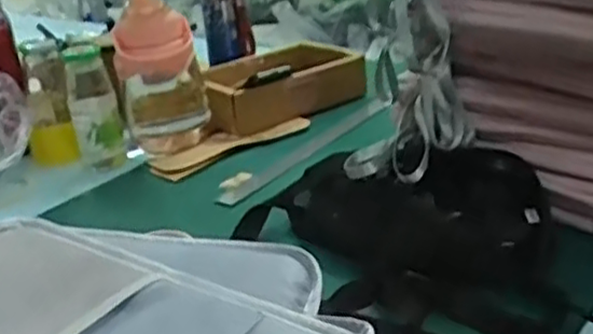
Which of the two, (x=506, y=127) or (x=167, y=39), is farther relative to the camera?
(x=167, y=39)

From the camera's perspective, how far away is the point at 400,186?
66.2cm

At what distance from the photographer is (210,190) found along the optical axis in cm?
84.7

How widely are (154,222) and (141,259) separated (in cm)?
34.0

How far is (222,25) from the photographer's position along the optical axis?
1.07m

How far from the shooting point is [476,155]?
0.67 meters

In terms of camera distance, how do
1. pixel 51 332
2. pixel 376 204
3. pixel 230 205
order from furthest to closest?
1. pixel 230 205
2. pixel 376 204
3. pixel 51 332

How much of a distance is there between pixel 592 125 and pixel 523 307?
8.12 inches

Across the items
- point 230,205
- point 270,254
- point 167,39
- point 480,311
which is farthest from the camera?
point 167,39

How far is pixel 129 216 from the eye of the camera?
83.7cm

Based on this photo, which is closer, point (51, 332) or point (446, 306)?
point (51, 332)

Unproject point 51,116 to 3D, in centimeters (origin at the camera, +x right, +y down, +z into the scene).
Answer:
(-32.4, -6.6, 94.4)

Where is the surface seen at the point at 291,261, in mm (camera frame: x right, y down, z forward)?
(-3, 63, 483)

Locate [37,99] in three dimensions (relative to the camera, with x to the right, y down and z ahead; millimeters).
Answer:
(-347, -90, 955)

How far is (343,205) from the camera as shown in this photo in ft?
2.16

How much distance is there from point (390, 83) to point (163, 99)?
12.98 inches

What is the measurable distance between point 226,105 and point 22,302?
53.4 centimetres

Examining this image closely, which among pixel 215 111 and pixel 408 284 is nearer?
pixel 408 284

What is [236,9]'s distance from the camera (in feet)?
3.46

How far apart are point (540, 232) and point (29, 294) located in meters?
0.43

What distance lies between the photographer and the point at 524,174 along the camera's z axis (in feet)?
2.17

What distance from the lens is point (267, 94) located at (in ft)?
3.15

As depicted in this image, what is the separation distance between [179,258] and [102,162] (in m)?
0.45
